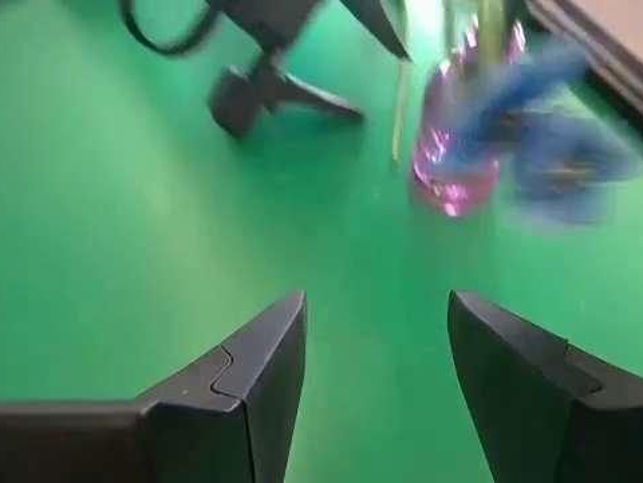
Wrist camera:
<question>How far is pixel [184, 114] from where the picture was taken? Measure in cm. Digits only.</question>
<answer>38.6</answer>
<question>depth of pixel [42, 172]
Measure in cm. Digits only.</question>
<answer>37.0</answer>
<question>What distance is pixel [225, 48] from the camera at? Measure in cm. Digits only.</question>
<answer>42.2</answer>
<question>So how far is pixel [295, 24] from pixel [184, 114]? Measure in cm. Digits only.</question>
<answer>16.7</answer>
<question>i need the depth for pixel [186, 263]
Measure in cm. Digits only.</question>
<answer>31.8</answer>
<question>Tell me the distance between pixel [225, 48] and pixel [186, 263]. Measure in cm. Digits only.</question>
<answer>22.6</answer>
